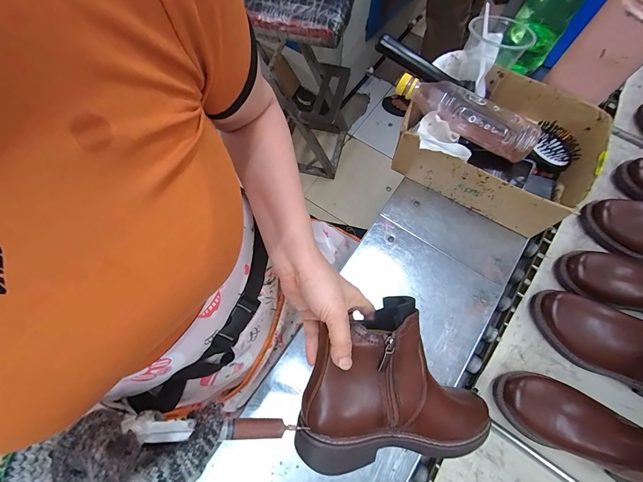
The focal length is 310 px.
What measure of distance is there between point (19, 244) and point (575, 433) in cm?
58.1

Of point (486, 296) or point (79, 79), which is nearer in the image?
point (79, 79)

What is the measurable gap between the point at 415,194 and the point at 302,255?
32.8 centimetres

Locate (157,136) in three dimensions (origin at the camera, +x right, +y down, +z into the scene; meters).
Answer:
(-0.091, -0.058, 0.171)

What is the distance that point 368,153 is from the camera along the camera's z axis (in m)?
1.378

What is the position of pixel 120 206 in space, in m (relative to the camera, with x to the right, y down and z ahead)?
(-0.108, -0.019, 0.166)

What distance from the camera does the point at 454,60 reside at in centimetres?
51.0

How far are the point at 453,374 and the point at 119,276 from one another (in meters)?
0.442

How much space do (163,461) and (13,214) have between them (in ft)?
0.680

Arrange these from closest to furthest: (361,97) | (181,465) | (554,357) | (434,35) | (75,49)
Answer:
(75,49)
(181,465)
(554,357)
(434,35)
(361,97)

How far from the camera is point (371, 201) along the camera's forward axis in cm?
138.0

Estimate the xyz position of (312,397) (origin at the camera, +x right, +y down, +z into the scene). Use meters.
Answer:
(-0.009, 0.156, 0.310)

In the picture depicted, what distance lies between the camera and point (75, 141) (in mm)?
146

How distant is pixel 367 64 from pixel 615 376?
1.409m

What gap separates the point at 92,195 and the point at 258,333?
25.7cm

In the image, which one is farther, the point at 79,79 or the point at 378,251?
the point at 378,251

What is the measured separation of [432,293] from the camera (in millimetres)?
490

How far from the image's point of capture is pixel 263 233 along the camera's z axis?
32.2 centimetres

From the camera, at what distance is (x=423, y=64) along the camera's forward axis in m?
0.475

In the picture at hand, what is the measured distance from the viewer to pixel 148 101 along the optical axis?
0.162m

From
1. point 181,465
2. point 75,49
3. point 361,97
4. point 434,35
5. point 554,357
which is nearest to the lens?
point 75,49

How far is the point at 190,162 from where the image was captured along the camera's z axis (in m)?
0.192

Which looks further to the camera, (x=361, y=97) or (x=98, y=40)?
(x=361, y=97)
